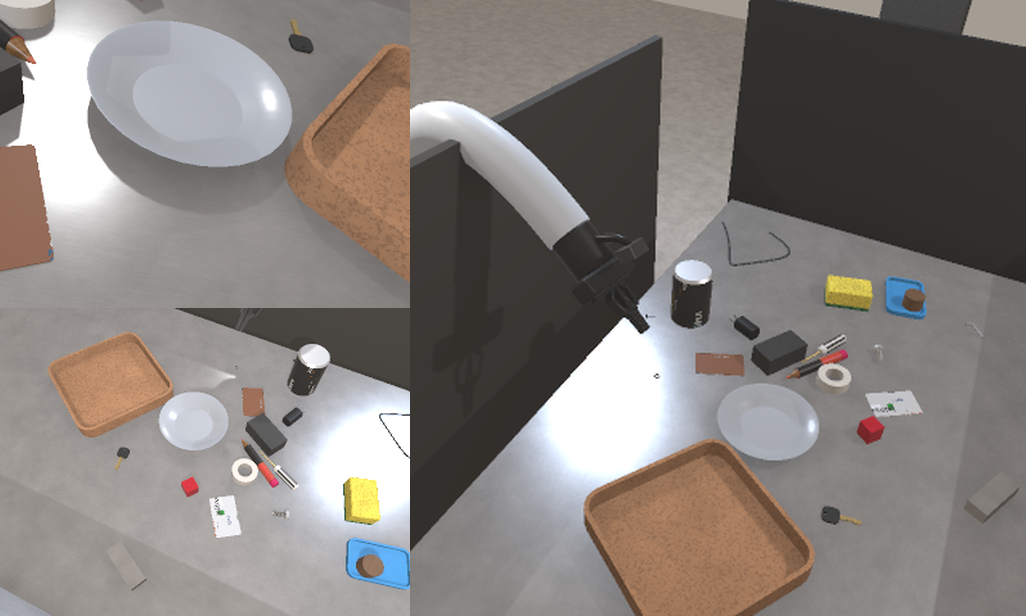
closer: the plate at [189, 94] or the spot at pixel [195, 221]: the spot at pixel [195, 221]
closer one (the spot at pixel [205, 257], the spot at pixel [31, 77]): the spot at pixel [205, 257]
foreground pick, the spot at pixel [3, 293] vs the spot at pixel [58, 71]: the spot at pixel [3, 293]
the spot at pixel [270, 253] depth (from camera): 27 cm
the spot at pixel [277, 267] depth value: 26 cm
